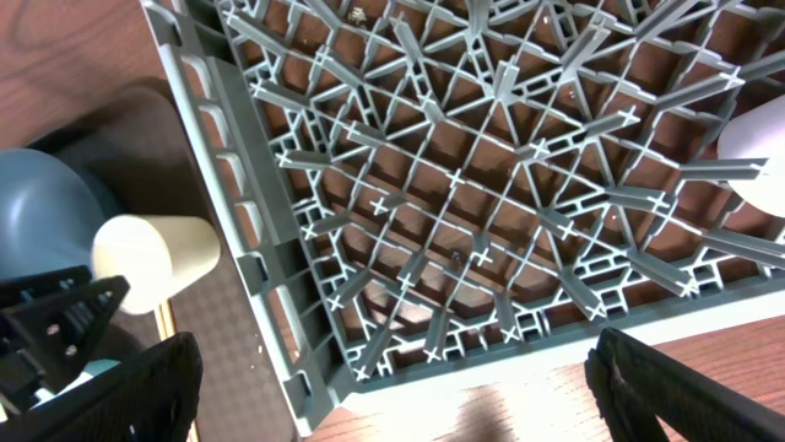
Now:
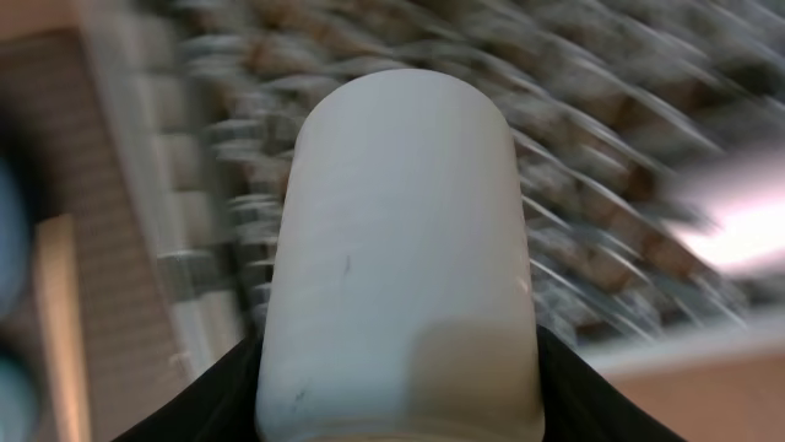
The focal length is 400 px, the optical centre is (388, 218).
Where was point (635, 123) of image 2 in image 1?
[674, 75]
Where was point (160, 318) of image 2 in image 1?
[240, 317]
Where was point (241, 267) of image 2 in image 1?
[300, 265]
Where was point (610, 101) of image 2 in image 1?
[641, 57]
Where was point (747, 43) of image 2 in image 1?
out of view
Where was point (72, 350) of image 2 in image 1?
hidden
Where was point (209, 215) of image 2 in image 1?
[267, 221]
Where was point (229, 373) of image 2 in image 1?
on the gripper
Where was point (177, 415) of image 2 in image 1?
on the gripper
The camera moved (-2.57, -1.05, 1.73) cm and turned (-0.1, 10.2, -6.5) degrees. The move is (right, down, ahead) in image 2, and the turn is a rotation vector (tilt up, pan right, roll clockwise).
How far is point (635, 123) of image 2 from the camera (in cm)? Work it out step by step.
Match in image 1: (674, 75)
Lens distortion: small
Corrected for the turn = (674, 75) rotated by (0.1, -10.2, 6.5) degrees = (590, 115)
Shift in x = 590 - 635 = -45 px
Pixels from centre = 590 - 388 = 202 px
Depth = (focal length · move right - pixels from centre · move ahead) / shift = (400 · (-2.57) - 202 · 1.73) / (-45) = (-1028 - 349.46) / (-45) = -1377.46 / (-45) = 30.6 cm
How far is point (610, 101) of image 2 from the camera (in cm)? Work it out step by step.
Match in image 1: (641, 57)
Lens distortion: small
Corrected for the turn = (641, 57) rotated by (0.1, -10.2, 6.5) degrees = (565, 94)
Shift in x = 565 - 610 = -45 px
Pixels from centre = 565 - 388 = 177 px
Depth = (focal length · move right - pixels from centre · move ahead) / shift = (400 · (-2.57) - 177 · 1.73) / (-45) = (-1028 - 306.21) / (-45) = -1334.21 / (-45) = 29.6 cm
